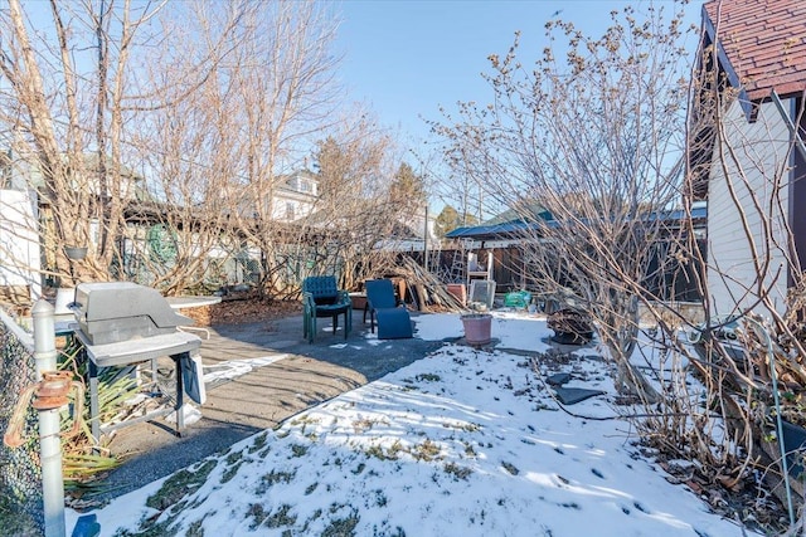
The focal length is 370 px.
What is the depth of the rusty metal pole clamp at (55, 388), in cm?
119.2
